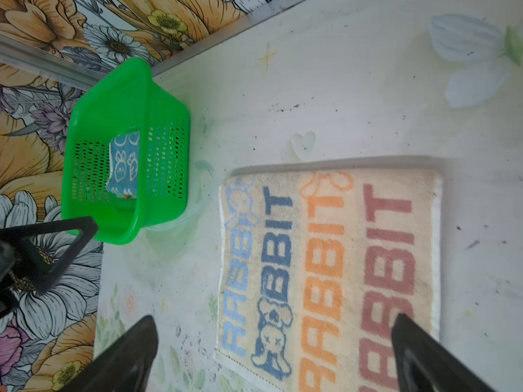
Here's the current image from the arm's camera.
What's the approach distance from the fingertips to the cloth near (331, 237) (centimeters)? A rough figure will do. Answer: 15 centimeters
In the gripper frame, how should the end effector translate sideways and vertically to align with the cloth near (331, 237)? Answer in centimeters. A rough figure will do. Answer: right 6 centimeters, down 7 centimeters
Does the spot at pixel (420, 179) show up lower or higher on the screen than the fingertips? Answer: higher
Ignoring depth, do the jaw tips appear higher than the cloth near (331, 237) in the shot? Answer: no
